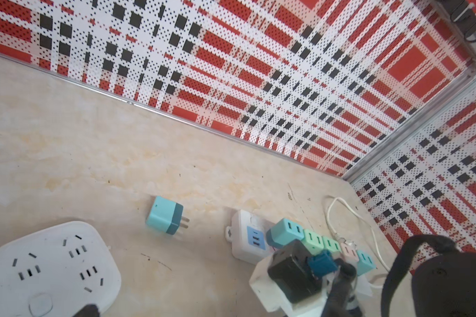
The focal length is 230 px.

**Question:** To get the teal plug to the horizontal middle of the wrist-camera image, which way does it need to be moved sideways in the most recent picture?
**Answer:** right

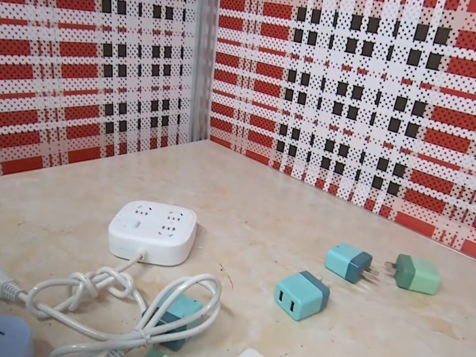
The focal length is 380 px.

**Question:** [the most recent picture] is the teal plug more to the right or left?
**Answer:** right

